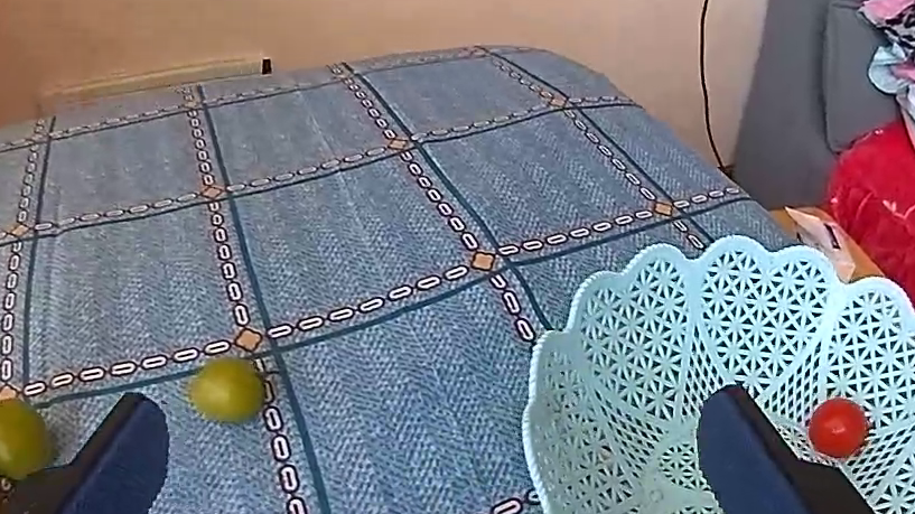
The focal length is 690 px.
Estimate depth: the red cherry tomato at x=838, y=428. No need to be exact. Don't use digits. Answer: Two hundred fifty-one millimetres
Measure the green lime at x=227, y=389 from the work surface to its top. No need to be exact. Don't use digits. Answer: Twenty-two millimetres
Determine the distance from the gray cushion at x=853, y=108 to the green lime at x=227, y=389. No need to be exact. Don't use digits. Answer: One thousand four hundred sixty-nine millimetres
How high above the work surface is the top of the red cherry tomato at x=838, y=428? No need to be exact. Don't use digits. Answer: Twenty-eight millimetres
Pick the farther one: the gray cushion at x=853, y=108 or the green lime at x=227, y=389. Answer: The gray cushion
